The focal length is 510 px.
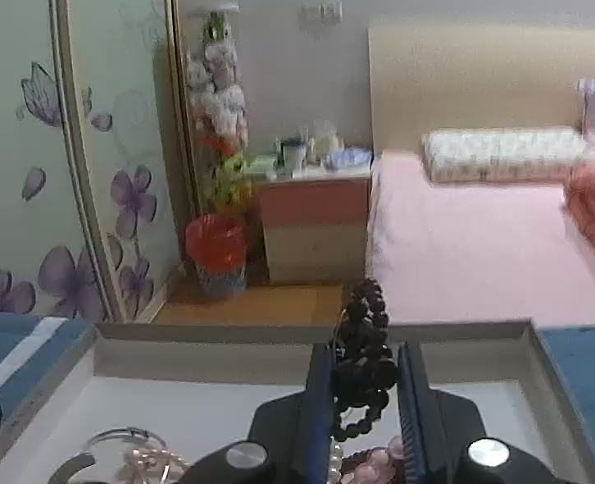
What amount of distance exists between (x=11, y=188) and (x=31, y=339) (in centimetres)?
98.5

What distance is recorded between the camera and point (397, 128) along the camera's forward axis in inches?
80.86

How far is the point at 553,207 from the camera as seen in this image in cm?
139.1

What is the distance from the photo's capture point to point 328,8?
6.559 feet

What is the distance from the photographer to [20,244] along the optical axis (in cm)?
124.4

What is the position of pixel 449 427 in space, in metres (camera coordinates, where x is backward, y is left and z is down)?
(-0.085, -0.027, 0.034)

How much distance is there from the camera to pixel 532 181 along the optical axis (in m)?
1.612

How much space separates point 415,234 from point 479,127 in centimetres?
91.2

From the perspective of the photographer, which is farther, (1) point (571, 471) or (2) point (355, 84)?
(2) point (355, 84)

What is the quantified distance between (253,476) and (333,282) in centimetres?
199.5

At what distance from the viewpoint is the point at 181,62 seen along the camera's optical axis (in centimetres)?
211.8

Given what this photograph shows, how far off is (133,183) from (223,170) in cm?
40.9

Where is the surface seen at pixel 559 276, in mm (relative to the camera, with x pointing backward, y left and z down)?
(-1020, -583, 80)

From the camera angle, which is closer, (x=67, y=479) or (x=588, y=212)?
(x=67, y=479)

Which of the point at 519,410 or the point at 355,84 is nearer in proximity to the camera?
the point at 519,410

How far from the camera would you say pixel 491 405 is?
0.279 meters

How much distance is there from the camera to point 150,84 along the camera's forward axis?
1.962 m
